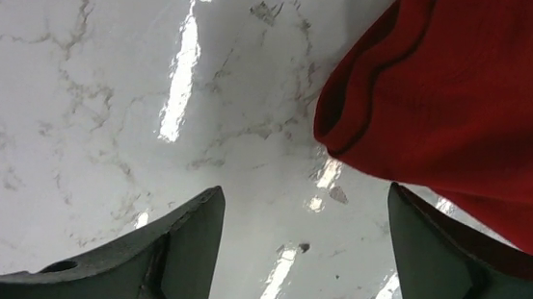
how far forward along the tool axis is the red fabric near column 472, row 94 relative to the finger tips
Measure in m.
0.029 m.
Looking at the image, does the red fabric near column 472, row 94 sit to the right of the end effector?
Yes.
